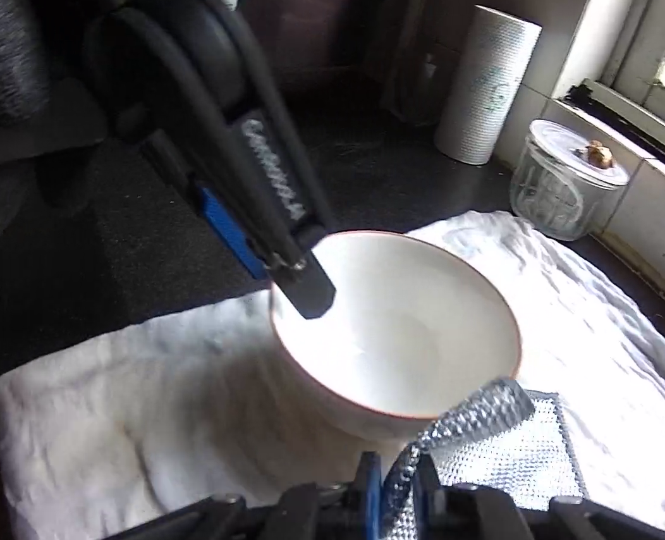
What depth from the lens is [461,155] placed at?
50.8 centimetres

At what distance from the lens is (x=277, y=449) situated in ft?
0.678

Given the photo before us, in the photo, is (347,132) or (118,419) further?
(347,132)

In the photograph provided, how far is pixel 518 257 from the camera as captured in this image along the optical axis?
0.367 meters

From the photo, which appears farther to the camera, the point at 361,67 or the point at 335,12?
the point at 361,67

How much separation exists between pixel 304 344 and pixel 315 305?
0.110 ft

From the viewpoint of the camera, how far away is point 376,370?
22.0 cm

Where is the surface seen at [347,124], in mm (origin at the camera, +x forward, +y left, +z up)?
(531, -13, 170)

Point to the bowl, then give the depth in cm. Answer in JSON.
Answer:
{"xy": [397, 335], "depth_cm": 23.1}

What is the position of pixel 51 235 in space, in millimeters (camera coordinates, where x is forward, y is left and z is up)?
(306, 208, 34)

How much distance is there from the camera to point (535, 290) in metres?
0.336

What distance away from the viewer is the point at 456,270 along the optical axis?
233mm

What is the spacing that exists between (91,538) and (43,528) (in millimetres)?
26

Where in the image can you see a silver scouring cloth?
(474,410)

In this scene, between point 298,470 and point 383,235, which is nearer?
point 298,470

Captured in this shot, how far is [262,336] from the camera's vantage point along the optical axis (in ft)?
0.850

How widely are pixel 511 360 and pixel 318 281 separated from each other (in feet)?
0.283

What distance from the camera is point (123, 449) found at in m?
0.193

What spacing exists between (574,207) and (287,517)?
38.9 cm
